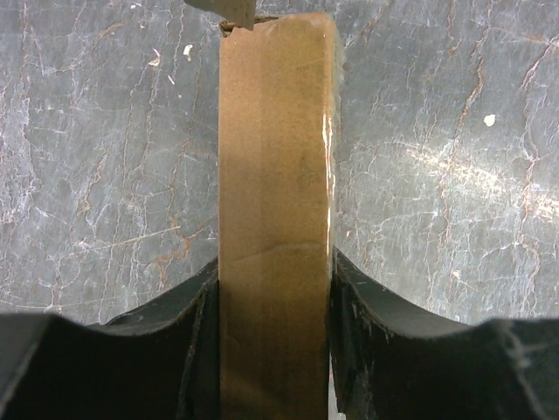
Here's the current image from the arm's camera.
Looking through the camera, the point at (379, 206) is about 22.3 centimeters away.
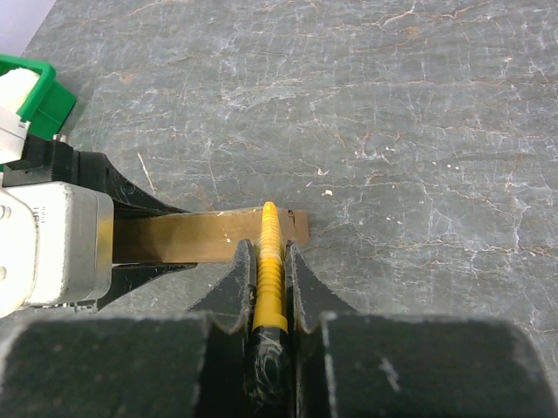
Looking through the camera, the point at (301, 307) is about 8.1 centimeters away.
